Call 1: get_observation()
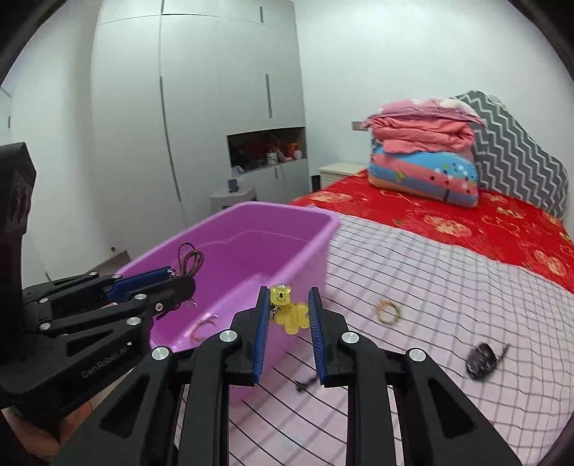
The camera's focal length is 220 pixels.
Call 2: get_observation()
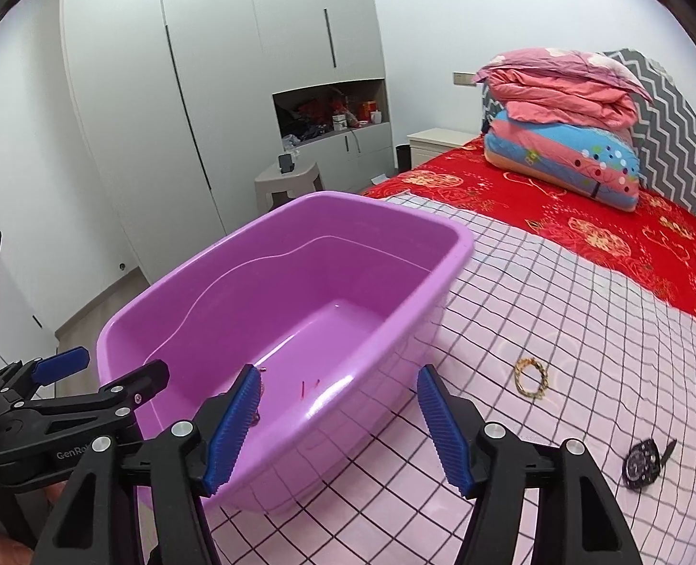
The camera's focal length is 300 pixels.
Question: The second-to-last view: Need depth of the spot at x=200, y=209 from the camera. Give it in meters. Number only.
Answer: 1.65

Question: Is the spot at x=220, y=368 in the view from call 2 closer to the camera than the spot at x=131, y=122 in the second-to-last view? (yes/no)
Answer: yes

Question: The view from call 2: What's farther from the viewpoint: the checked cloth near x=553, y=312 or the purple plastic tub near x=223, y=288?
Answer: checked cloth

